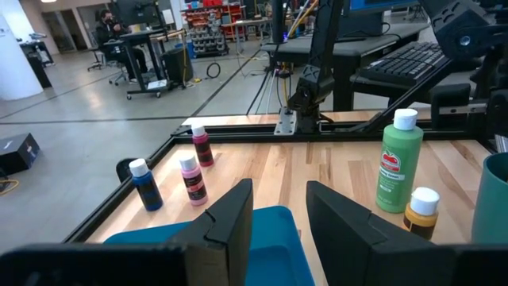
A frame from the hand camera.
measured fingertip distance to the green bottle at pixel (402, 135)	30.4 centimeters
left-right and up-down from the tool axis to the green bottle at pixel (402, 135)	18.7 centimeters right, then 5.0 centimeters down
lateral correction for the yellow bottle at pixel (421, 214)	right
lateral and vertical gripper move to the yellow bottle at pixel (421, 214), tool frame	18.2 centimeters right, then 12.2 centimeters down
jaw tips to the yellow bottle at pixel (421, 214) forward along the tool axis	15.7 centimeters
